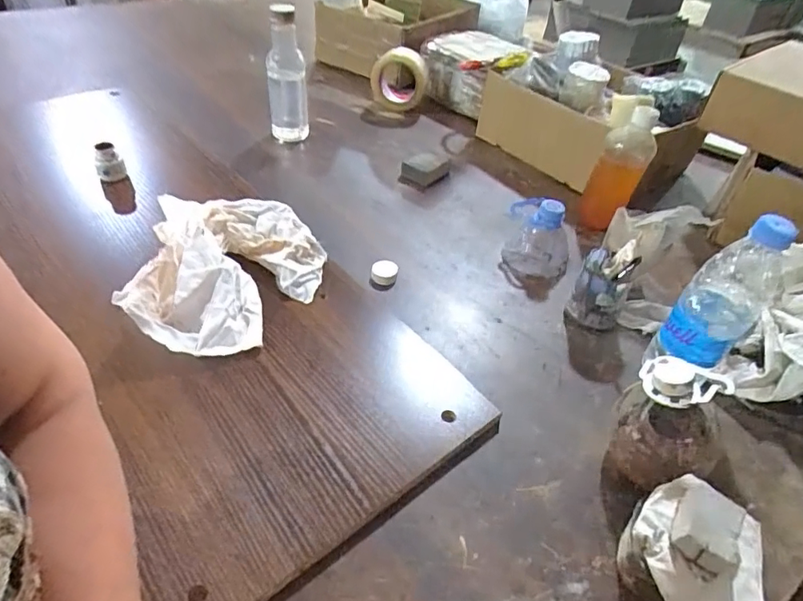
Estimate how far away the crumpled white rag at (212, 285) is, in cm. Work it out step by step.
Edges: (113, 292), (316, 292)
Physical size ~ 24.7 cm
Apparent size = 316 - 113 = 203 px
Focal length ~ 530 px
Distance = focal length * physical size / apparent size = 530 * 24.7 / 203 = 64.5 cm
